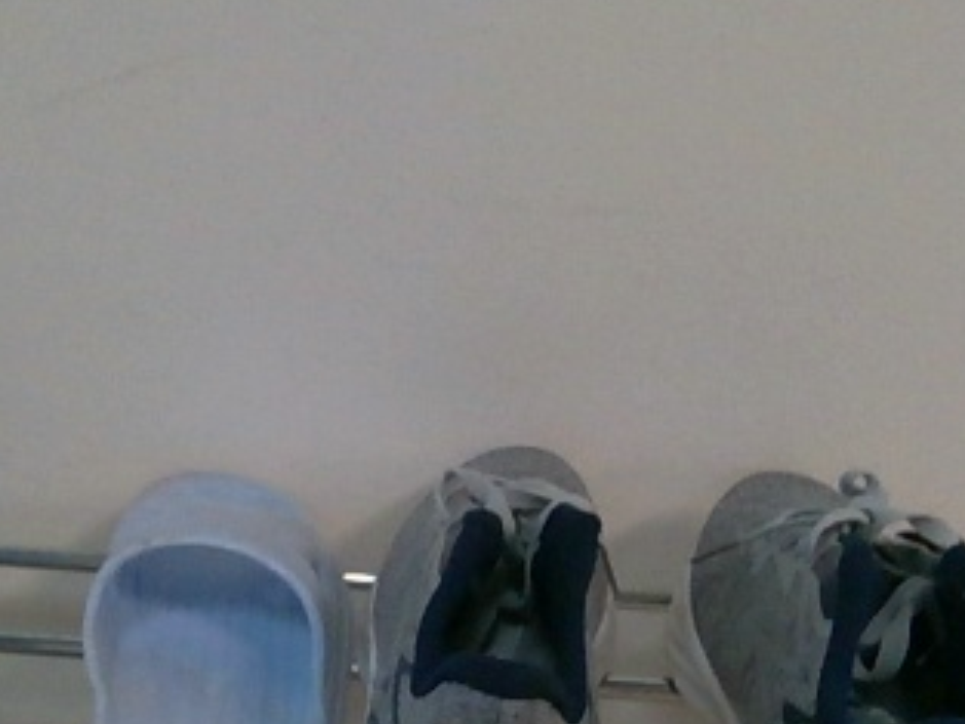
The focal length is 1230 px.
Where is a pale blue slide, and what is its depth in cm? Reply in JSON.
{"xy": [211, 710], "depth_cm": 46.9}
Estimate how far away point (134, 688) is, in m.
0.47
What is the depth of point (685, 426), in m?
0.55
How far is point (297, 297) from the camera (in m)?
0.53
